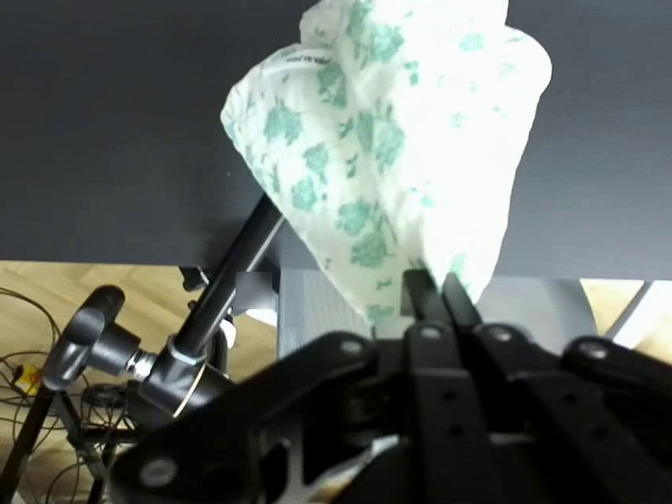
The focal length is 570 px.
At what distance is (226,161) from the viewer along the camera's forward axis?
0.524 metres

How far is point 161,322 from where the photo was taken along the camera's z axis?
73.53 inches

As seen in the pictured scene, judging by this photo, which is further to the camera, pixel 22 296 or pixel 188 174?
pixel 22 296

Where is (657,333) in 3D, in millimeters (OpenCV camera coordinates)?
(1161, 295, 2092)

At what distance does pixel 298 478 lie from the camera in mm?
110

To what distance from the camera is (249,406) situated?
101mm

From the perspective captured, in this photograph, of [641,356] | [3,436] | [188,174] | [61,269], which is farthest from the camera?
[3,436]

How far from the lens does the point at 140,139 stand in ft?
1.665

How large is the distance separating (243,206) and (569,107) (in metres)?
0.308

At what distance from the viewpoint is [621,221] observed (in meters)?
0.581

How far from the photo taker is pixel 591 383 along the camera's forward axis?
0.114 metres

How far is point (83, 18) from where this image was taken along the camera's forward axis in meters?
0.431

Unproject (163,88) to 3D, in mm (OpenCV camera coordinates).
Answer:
(-143, -135, 472)

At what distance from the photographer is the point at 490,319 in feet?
2.809

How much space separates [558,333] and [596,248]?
29.9 cm

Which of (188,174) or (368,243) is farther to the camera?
(188,174)

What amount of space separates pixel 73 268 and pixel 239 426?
68.34 inches

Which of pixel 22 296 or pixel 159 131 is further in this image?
pixel 22 296

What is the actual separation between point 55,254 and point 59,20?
0.262m

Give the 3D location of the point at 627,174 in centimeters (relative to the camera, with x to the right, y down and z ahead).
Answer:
(27.2, -7.2, 53.9)

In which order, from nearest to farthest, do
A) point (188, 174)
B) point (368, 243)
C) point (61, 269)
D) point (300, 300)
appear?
point (368, 243)
point (188, 174)
point (300, 300)
point (61, 269)

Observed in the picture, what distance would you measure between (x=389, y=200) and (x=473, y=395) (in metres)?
0.082

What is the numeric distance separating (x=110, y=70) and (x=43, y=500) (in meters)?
2.633
